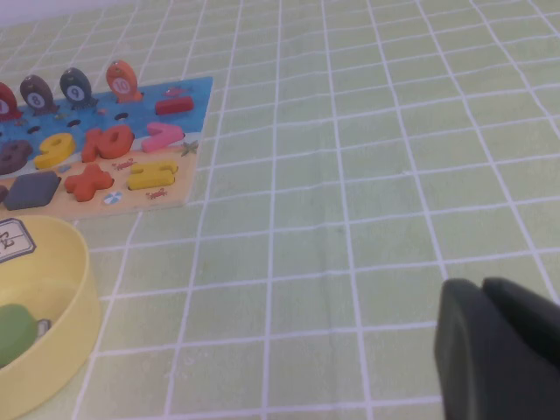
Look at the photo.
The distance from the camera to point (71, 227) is 0.335 m.
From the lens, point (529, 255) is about 0.288 m away.
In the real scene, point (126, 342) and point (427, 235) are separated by 0.188 m, point to point.
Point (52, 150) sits 0.471 m from the camera.
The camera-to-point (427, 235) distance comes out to 0.317 m.
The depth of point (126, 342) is 0.308 m.
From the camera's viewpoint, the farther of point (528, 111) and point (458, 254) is point (528, 111).
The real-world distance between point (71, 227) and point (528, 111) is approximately 0.325 m.
